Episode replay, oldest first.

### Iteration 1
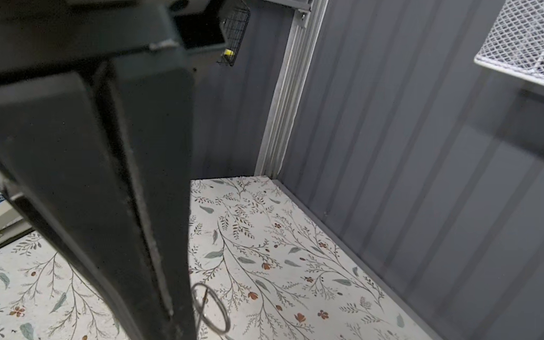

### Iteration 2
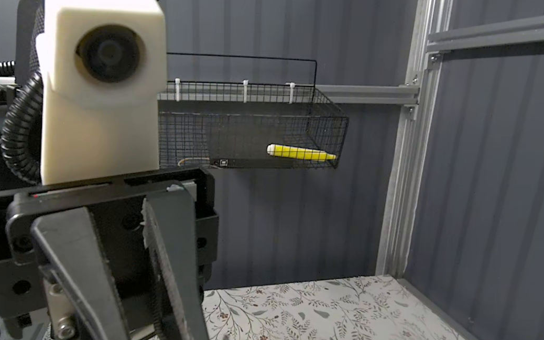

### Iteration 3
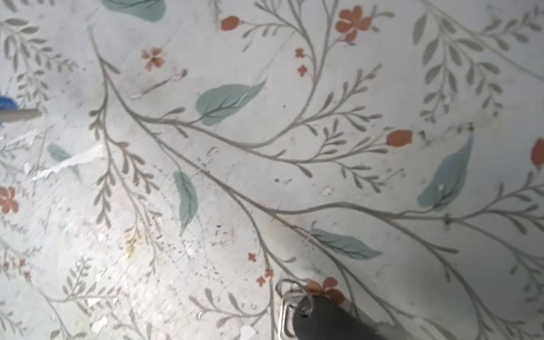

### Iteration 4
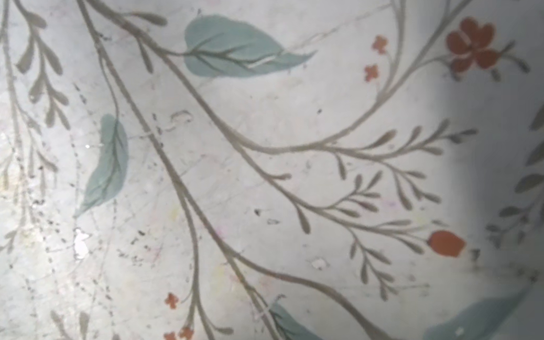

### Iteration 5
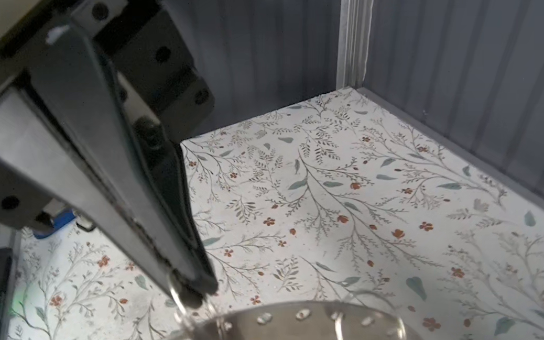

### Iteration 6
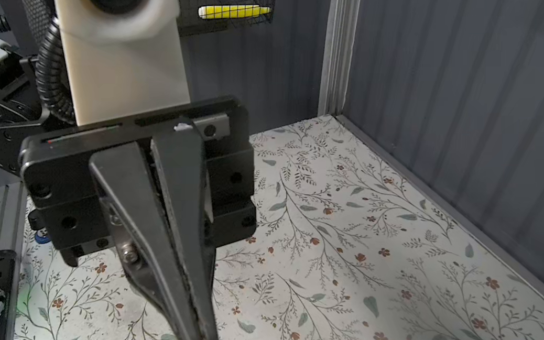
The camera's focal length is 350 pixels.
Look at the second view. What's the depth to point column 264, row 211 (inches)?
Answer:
Approximately 29.6 inches
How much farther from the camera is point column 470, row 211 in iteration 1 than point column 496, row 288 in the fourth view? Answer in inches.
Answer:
17.7 inches
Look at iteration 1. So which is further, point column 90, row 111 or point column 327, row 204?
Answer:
Point column 327, row 204
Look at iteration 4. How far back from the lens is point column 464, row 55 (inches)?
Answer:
Approximately 3.9 inches
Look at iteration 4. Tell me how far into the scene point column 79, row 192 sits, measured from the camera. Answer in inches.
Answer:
Approximately 3.6 inches
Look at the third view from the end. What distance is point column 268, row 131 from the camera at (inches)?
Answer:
Approximately 3.7 inches
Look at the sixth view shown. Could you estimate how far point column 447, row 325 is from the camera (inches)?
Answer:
Approximately 18.9 inches
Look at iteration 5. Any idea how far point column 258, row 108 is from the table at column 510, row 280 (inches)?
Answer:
Approximately 21.8 inches
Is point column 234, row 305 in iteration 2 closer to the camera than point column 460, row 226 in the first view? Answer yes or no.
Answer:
No
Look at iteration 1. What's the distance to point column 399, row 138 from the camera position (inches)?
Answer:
Approximately 25.5 inches
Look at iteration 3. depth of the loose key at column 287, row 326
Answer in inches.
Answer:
Approximately 6.0 inches
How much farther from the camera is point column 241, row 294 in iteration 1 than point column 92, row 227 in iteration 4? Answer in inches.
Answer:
16.6 inches
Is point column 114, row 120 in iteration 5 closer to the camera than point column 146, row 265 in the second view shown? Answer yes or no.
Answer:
Yes
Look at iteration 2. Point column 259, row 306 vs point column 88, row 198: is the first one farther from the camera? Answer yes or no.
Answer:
Yes
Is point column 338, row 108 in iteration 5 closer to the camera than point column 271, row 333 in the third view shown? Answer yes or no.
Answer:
No
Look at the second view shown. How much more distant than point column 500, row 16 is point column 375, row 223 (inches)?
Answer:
Approximately 8.0 inches
